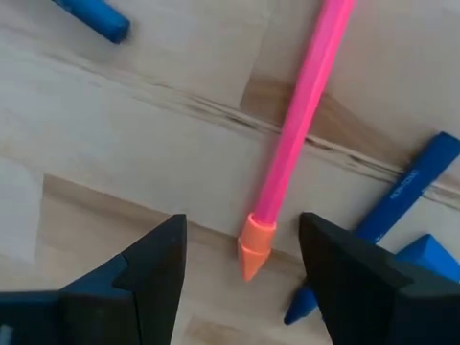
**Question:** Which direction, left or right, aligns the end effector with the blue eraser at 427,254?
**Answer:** Easy: right.

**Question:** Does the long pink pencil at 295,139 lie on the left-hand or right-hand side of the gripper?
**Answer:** My answer: right.

